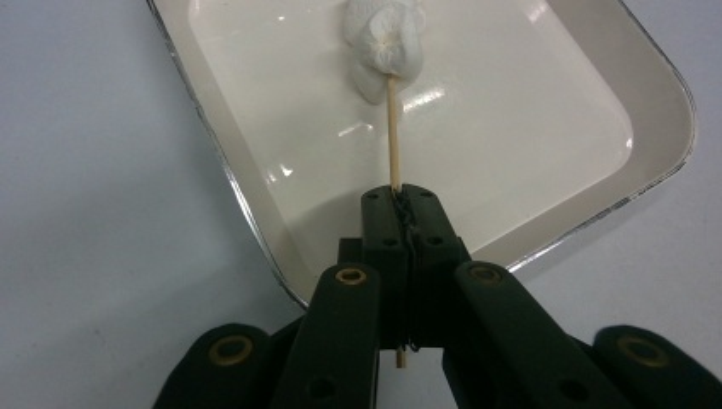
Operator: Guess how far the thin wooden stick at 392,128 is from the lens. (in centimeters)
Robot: about 11.3 centimeters
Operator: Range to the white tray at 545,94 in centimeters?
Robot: about 14.1 centimeters
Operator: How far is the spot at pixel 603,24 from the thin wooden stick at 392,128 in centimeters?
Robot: about 9.7 centimeters
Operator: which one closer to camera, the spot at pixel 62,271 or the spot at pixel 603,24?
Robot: the spot at pixel 62,271
